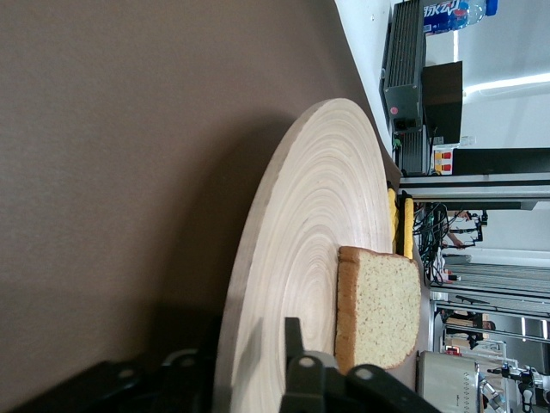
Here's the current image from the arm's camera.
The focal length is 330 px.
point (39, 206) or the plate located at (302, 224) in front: point (39, 206)
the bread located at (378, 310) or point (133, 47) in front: point (133, 47)
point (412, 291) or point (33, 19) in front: point (33, 19)
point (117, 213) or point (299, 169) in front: point (117, 213)
